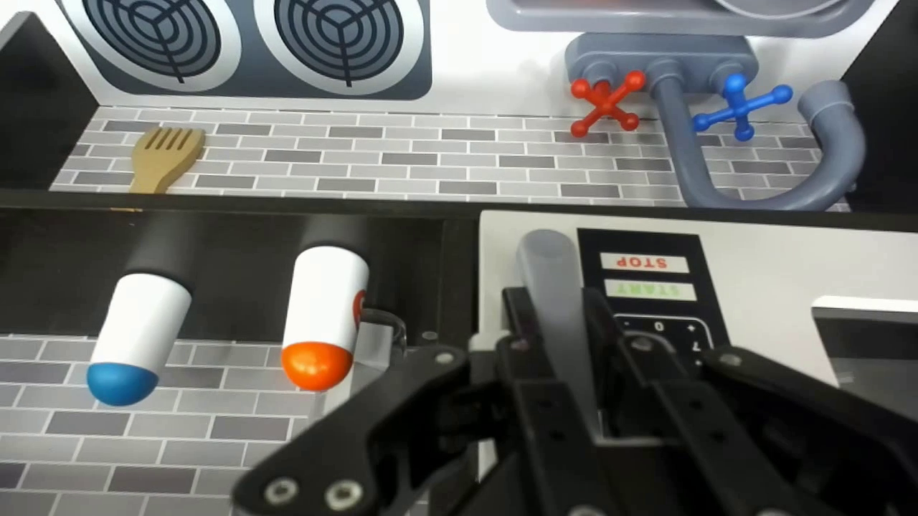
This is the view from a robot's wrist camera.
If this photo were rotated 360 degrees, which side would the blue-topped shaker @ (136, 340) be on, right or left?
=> left
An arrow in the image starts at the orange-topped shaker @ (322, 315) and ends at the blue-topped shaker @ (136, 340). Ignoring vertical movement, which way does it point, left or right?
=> left
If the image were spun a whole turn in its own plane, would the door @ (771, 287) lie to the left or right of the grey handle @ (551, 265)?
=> right
